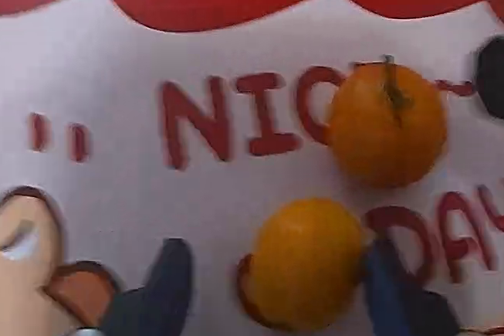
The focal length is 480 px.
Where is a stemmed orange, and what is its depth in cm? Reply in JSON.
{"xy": [387, 123], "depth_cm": 13.2}
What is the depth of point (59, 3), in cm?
16.4
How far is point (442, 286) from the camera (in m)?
0.145
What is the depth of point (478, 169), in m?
0.168
